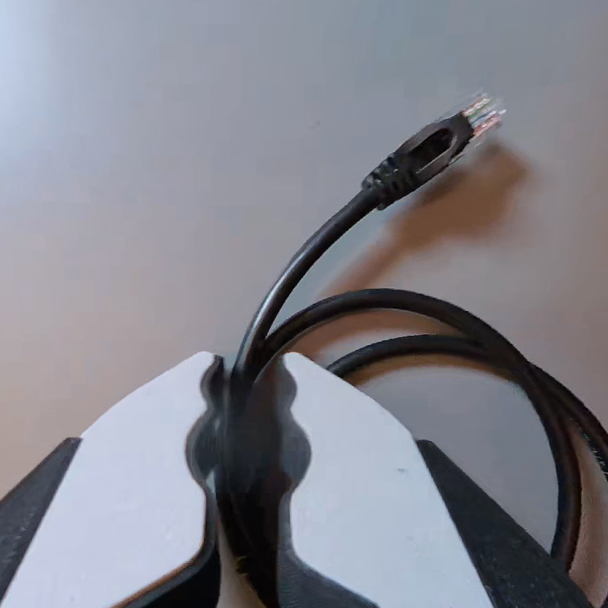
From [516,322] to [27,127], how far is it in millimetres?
159

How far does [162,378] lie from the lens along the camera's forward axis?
0.11 metres

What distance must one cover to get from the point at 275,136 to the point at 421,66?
0.154 ft

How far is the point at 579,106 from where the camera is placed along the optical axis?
0.543ft

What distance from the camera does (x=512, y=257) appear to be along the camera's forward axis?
0.523 ft

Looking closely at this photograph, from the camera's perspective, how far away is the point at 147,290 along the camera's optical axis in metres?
0.15

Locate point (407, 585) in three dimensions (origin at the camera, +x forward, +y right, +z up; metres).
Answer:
(0.064, 0.014, -0.040)

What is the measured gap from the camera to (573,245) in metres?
0.16

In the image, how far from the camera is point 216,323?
0.15 m

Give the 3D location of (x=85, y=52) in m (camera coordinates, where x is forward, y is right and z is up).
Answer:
(0.151, -0.066, 0.071)

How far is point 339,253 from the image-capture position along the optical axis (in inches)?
6.06

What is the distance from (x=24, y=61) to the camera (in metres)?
0.15

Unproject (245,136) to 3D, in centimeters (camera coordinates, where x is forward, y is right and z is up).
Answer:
(15.4, -1.9, 4.8)

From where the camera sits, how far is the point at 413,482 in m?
0.08
